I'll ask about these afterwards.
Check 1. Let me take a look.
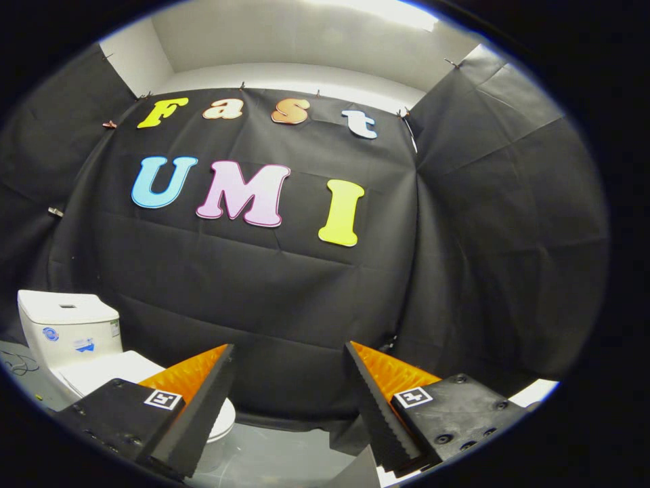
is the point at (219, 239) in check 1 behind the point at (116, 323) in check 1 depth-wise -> Yes
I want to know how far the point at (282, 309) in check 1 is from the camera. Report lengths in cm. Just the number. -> 71.7
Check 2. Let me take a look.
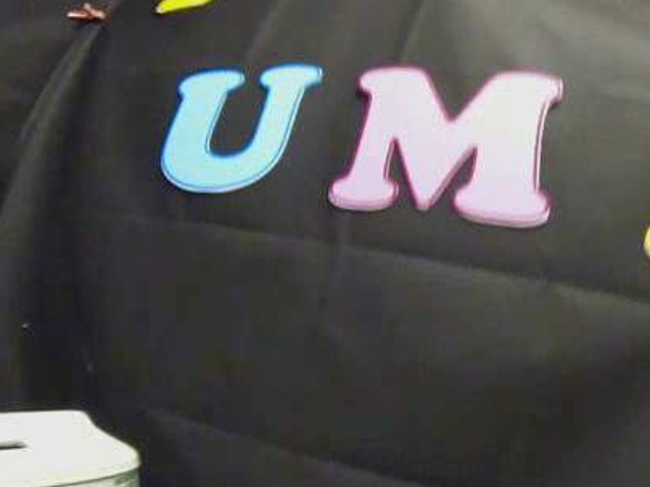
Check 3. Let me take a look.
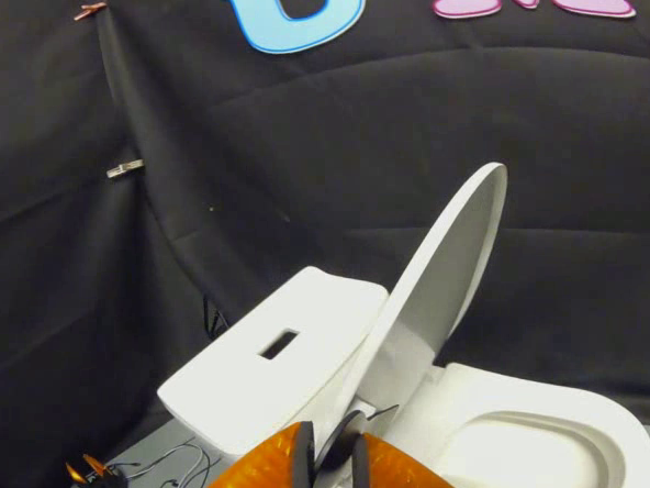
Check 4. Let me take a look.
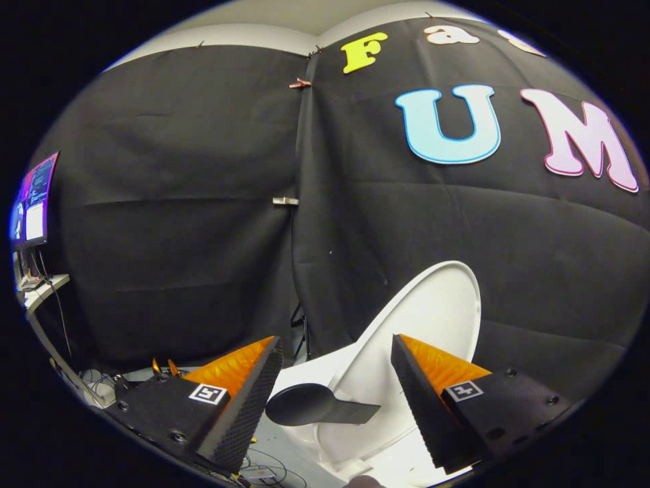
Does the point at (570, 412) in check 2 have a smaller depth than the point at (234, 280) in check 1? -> Yes
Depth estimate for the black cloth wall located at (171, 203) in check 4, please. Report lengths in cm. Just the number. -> 59.9
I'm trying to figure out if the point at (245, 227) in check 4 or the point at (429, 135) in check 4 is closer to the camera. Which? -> point at (429, 135) in check 4
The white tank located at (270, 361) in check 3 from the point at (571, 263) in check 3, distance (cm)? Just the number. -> 53.5
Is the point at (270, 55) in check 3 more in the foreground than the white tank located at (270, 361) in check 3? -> No
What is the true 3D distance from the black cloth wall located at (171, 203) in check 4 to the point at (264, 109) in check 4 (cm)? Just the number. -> 54.3
